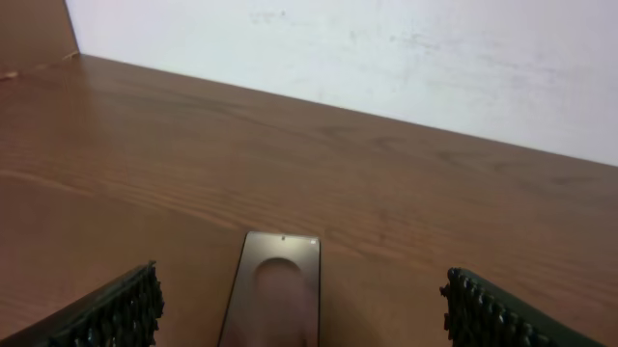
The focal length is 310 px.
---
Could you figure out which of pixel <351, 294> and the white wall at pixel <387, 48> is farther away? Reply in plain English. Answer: That would be the white wall at pixel <387, 48>.
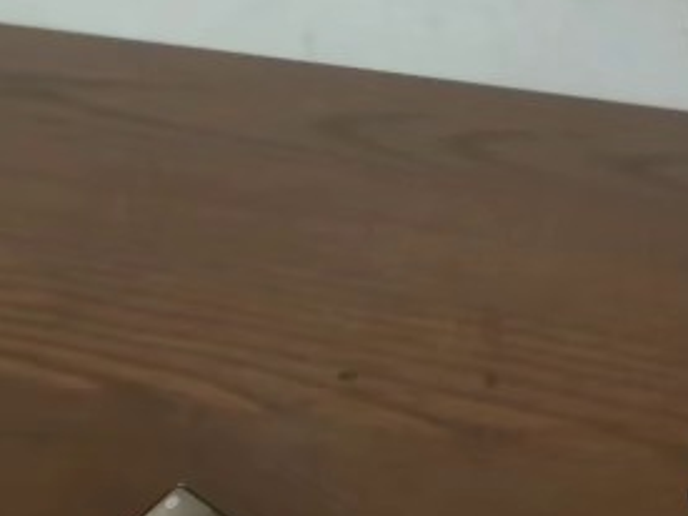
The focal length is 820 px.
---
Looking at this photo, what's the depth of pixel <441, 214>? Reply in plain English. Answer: I'd say 0.459 m.
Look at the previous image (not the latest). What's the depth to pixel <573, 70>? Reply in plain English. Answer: Maybe 0.525 m.
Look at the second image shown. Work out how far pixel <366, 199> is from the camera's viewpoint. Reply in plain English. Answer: 0.463 m from the camera.
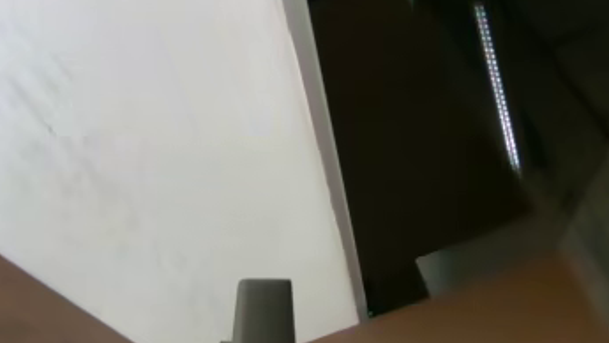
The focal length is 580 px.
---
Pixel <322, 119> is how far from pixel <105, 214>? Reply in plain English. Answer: Around 0.250 m.
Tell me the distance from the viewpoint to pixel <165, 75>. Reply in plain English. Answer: Roughly 0.480 m from the viewpoint.
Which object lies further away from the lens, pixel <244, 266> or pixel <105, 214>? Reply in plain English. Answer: Pixel <244, 266> is the more distant one.
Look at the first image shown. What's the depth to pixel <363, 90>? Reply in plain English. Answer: That's 0.589 m.
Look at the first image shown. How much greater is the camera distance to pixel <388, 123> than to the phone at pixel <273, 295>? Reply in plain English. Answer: by 0.312 m
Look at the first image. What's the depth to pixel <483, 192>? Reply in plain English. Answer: Maybe 0.461 m.
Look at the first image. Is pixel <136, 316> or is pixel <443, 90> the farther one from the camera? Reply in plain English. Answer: Probably pixel <443, 90>.
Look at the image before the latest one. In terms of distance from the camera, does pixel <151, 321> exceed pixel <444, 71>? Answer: no
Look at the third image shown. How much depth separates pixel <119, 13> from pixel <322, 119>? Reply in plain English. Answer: Roughly 0.175 m.
